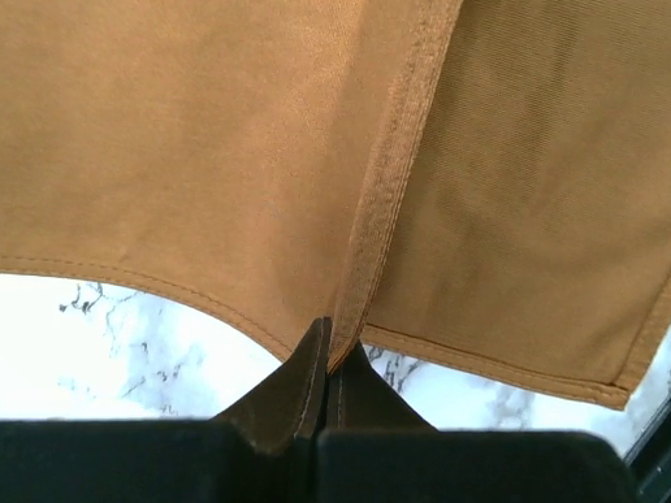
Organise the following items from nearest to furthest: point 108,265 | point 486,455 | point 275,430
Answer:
point 486,455 → point 275,430 → point 108,265

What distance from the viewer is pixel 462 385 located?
0.184 meters

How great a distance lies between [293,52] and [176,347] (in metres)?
0.117

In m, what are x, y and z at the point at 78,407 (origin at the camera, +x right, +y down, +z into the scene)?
(-0.108, 0.066, 0.216)

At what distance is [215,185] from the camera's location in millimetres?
175

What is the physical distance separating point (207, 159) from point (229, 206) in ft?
0.056

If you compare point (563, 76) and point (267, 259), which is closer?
point (563, 76)

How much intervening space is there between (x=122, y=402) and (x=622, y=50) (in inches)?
8.61

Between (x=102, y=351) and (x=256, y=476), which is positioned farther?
(x=102, y=351)

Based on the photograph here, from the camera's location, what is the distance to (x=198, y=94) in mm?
168

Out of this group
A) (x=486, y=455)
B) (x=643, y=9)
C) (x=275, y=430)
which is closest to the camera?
(x=486, y=455)

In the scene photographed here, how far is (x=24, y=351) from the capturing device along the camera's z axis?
211 mm

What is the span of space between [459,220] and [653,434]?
110 mm

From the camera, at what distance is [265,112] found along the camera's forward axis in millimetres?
165

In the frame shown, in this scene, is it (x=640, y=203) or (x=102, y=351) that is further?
(x=102, y=351)

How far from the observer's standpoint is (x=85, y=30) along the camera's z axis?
16.6 centimetres

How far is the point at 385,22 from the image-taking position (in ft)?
0.484

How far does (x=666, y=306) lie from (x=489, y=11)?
4.27 inches

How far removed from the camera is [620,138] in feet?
0.492

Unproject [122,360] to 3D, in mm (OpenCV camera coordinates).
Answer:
(-85, 44, 204)

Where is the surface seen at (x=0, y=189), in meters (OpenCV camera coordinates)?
(-0.115, -0.021, 0.180)

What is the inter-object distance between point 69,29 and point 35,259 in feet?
0.260

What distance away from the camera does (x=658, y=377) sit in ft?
0.558
